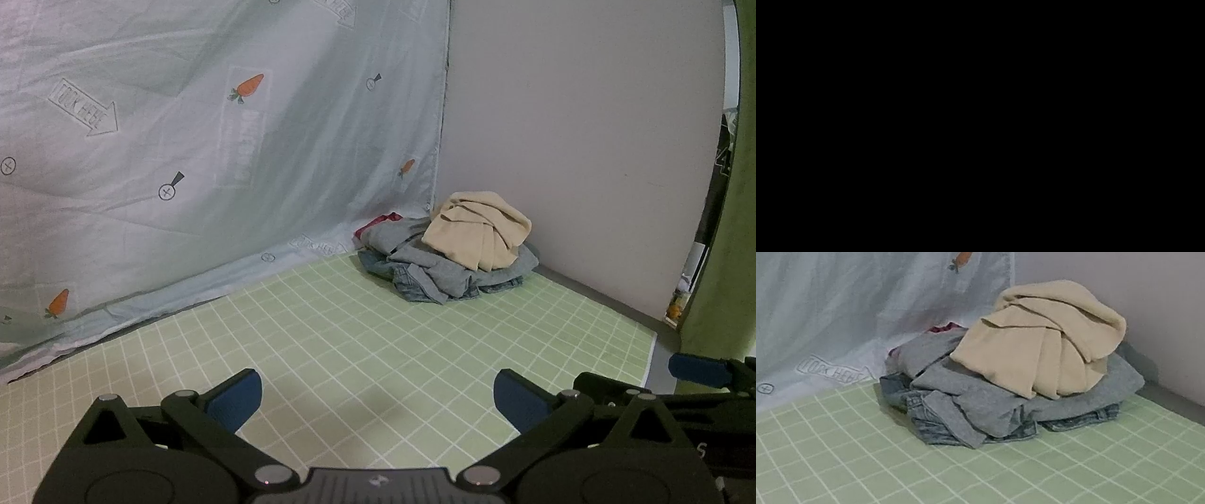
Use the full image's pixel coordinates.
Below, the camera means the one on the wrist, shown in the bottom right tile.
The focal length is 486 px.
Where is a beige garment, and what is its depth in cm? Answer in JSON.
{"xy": [1043, 346], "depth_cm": 62.5}
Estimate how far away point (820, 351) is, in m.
0.789
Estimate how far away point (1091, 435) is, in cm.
61.7
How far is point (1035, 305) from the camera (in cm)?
66.2
